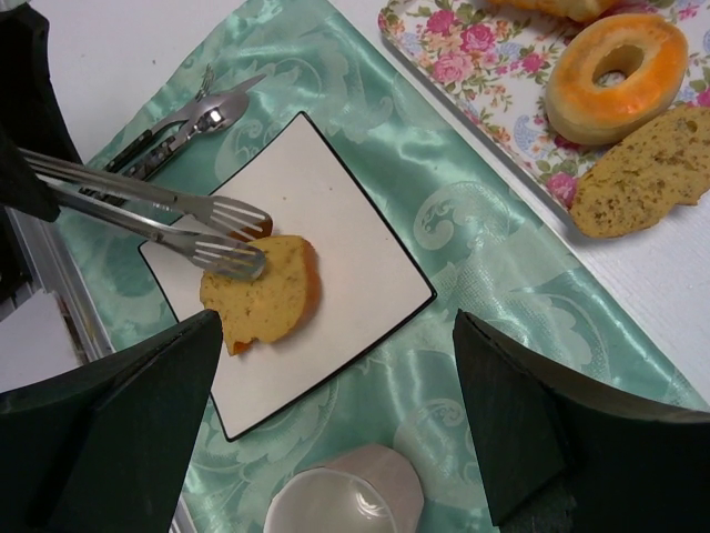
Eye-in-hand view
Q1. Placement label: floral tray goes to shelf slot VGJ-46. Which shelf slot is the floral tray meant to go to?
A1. Slot VGJ-46

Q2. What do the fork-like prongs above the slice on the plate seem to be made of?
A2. Shiny metal

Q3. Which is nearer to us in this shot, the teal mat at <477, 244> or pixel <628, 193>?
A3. Pixel <628, 193>.

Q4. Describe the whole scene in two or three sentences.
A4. A table is laid with a shiny green patterned cloth, a square plate with a dark rim, a white cup and some cutlery. Fork-like tongs are at a slice of bread or cake on the plate, while a floral tray at the upper right holds a ring-shaped roll and other baked goods. Dark gripper parts frame the lower corners of the view.

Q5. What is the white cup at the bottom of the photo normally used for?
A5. It is normally used for holding a drink.

